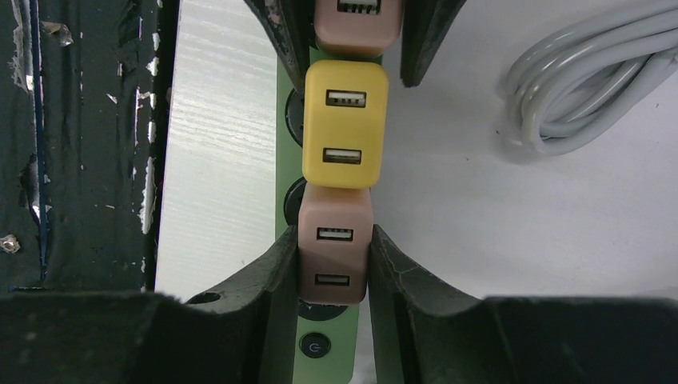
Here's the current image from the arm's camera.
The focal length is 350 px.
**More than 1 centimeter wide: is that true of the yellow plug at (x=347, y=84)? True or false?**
True.

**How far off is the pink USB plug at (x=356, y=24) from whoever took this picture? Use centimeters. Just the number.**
9.8

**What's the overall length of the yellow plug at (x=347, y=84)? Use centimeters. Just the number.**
3.9

